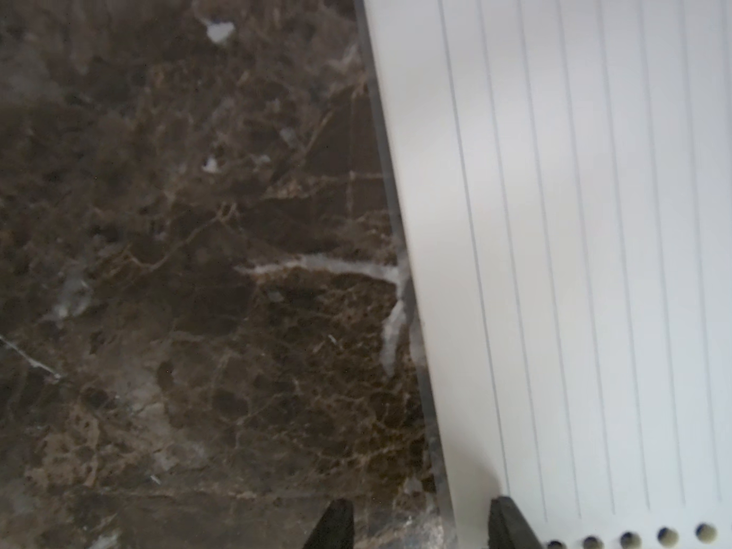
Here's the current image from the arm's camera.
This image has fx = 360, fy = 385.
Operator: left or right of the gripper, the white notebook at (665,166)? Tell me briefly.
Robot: Pretty sure it's right.
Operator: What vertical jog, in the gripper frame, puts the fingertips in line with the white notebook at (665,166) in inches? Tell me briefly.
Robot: 3.1 inches up in the wrist view.
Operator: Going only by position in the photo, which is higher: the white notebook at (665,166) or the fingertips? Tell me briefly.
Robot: In the photo, the white notebook at (665,166) appears higher than the fingertips.
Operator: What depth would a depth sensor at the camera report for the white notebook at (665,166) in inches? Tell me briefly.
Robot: The depth is 3.3 inches.
